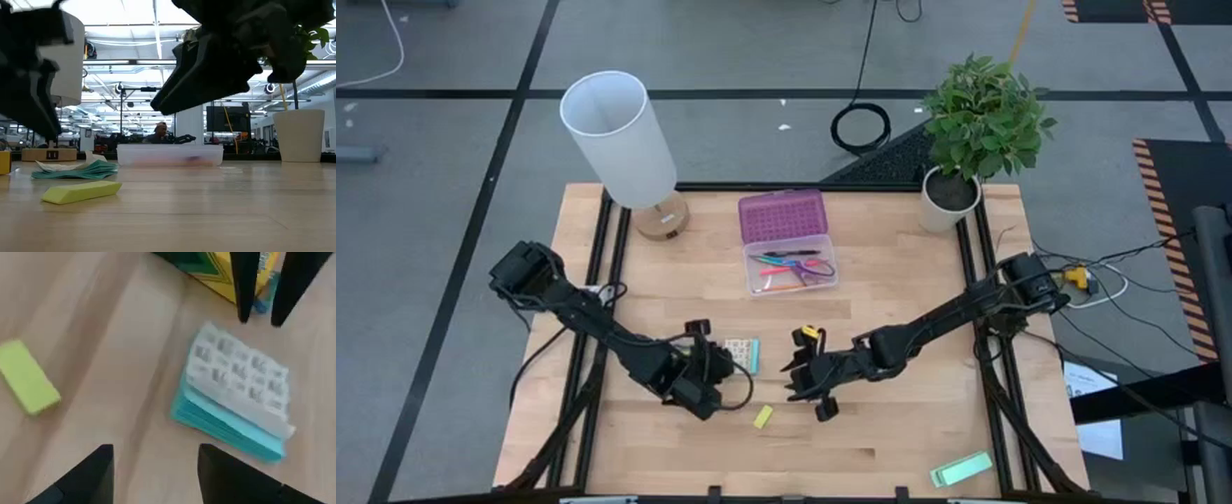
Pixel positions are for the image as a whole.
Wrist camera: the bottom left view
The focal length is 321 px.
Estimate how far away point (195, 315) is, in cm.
24.6
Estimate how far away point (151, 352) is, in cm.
21.7
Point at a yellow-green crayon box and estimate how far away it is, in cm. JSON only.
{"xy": [217, 258], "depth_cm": 24.6}
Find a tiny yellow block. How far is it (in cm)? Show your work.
Pixel: (24, 378)
Endpoints: (8, 386), (39, 365)
Span in pixels = √((39 - 8)² + (386 - 365)²) = 37 px
Actual span ≈ 2.1 cm
Depth = focal length × actual span / span in pixels = 321 × 2.1 / 37 = 18.2 cm
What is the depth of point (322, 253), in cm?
16.3
